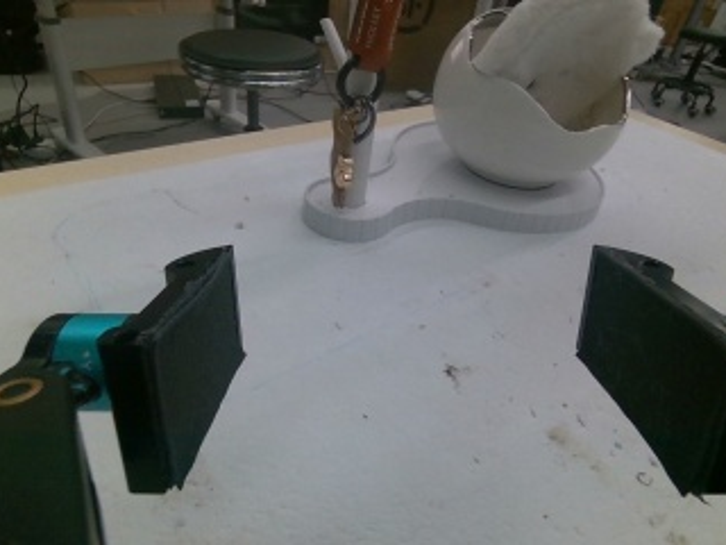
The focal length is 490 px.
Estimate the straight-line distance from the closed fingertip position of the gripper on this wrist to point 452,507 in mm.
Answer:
96

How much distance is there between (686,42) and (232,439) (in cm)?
450.3

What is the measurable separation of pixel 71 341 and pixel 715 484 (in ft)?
0.332

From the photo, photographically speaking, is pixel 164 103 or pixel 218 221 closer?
pixel 218 221

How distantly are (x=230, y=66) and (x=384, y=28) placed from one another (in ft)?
2.752

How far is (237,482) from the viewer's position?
0.167 metres

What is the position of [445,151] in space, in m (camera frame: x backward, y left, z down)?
(-0.397, -0.067, -0.098)

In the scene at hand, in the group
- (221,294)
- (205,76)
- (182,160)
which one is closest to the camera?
(221,294)

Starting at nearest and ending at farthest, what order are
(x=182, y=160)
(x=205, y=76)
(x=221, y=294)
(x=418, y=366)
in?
(x=221, y=294) < (x=418, y=366) < (x=182, y=160) < (x=205, y=76)

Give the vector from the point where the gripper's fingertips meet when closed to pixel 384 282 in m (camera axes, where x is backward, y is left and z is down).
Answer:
(-0.157, -0.001, -0.001)

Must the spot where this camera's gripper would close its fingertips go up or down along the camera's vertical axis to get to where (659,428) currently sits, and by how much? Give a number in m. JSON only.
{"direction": "down", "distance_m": 0.020}

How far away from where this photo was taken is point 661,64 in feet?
11.702

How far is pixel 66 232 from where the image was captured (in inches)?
10.61

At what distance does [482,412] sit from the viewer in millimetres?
205

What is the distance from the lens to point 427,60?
95.94 inches

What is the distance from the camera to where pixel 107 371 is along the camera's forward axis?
0.069 meters

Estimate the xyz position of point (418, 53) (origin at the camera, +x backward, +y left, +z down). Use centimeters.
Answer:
(-243.7, -27.7, -109.2)

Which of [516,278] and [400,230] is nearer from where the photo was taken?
[516,278]

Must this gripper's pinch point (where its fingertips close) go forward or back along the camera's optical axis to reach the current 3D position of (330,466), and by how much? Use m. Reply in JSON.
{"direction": "forward", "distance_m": 0.063}

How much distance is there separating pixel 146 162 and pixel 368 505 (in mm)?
285

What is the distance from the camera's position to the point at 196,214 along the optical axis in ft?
0.986

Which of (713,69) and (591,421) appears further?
(713,69)

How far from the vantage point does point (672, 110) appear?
10.544ft

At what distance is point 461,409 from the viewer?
20.4cm

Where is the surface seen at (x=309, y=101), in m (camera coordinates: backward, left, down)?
(-2.244, 0.243, -0.784)

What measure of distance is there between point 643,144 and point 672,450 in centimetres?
54.8

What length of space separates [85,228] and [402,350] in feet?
0.624
